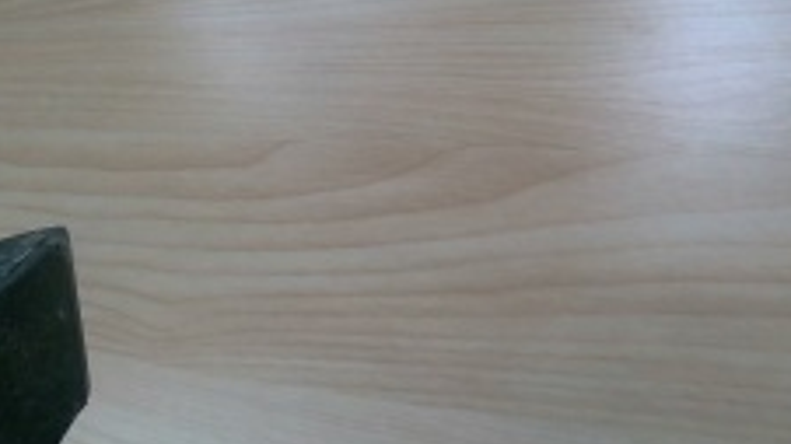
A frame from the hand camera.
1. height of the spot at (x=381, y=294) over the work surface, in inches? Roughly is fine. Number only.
0
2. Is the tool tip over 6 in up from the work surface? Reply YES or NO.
NO
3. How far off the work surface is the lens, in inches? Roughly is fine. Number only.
6
